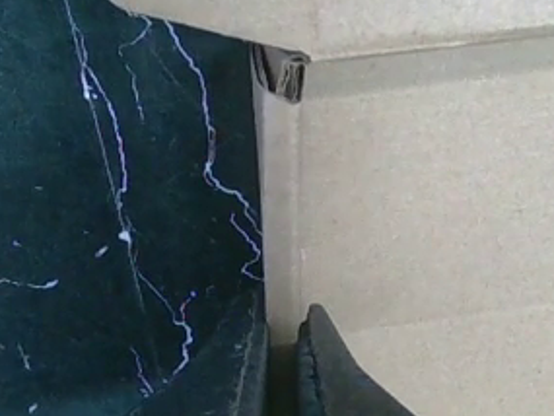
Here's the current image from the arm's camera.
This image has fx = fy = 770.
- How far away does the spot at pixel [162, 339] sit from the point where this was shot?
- 15.7 cm
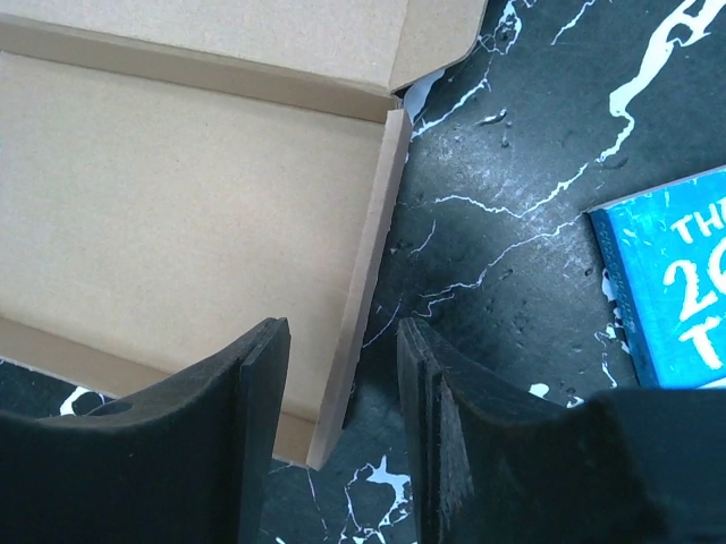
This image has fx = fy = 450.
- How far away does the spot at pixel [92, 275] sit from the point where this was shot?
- 21.0 cm
